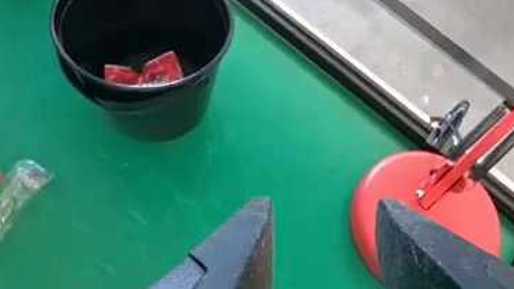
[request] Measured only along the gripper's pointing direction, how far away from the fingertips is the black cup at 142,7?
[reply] 370 mm
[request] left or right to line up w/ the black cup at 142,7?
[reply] left
